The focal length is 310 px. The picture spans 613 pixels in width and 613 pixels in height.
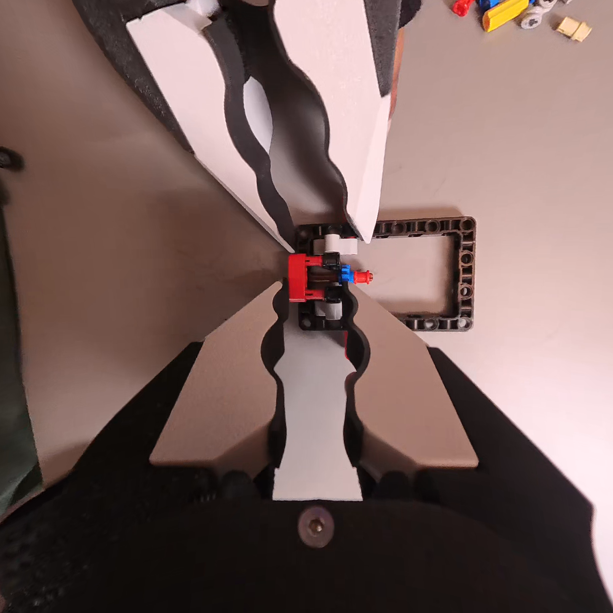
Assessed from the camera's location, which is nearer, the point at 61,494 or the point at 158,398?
the point at 158,398

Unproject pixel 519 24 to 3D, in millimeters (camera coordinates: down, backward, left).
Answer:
(-127, -137, -97)

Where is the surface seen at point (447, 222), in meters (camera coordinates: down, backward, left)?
(-0.041, -0.150, -0.070)

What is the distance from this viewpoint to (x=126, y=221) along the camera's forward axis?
193mm

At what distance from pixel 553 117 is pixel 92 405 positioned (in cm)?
31.5

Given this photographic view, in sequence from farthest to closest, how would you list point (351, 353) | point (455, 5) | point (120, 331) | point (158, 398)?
point (120, 331) → point (455, 5) → point (351, 353) → point (158, 398)

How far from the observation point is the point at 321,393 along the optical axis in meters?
0.181

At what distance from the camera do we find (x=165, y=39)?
10.0 centimetres

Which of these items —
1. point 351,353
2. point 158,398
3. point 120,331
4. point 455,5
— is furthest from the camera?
point 120,331

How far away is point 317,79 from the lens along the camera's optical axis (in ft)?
0.321

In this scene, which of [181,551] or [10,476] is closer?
[181,551]

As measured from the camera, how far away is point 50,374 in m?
0.221

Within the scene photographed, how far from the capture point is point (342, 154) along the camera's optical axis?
0.113 m

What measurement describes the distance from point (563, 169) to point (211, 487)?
0.190 metres

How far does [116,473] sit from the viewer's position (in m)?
0.061

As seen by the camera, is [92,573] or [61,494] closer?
[92,573]

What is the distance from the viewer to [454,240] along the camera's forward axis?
155 mm

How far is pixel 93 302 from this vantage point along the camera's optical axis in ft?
0.675

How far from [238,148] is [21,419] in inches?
9.61

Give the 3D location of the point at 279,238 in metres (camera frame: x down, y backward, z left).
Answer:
(-0.034, -0.155, 0.013)

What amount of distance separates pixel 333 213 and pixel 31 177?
19.4 cm

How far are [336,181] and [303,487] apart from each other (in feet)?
0.605

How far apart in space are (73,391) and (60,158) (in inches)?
5.99
